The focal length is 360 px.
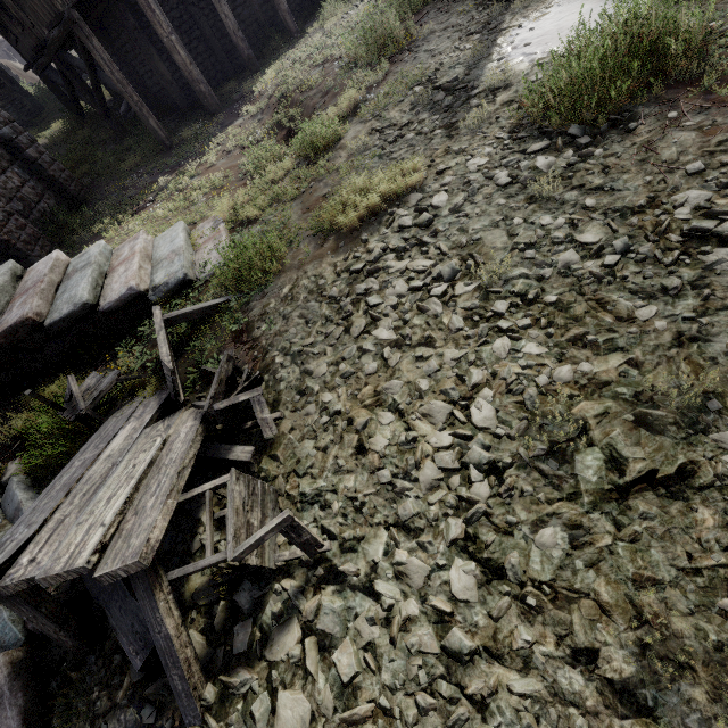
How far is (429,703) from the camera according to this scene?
1.98 metres

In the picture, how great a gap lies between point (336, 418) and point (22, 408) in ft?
18.7

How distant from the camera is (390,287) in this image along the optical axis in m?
3.98

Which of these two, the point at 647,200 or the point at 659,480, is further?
the point at 647,200

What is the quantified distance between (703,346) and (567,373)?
0.83m

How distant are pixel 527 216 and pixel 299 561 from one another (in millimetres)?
3853

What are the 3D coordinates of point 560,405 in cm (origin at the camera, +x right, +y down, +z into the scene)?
(140, 30, 259)

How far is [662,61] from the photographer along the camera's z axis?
165 inches

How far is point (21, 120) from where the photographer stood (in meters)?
19.9

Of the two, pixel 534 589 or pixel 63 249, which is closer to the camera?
pixel 534 589

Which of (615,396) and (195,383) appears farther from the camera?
(195,383)

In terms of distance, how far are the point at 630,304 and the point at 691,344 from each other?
490mm

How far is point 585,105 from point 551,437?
402cm

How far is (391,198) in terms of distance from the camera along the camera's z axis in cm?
501

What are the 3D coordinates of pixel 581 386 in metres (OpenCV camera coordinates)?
(1.56, 0.16, 2.61)

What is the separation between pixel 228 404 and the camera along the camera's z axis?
3.46m

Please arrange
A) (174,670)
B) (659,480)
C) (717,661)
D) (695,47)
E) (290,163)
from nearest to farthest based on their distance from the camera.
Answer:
(717,661) < (659,480) < (174,670) < (695,47) < (290,163)

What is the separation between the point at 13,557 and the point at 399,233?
4669 millimetres

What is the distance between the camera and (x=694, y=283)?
267cm

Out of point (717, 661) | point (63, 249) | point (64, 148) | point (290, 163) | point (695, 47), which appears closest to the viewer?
point (717, 661)

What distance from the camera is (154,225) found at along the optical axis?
9273 millimetres

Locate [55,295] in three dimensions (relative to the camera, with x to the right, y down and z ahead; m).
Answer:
(-5.32, -1.19, 6.27)

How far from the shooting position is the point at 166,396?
4395 mm
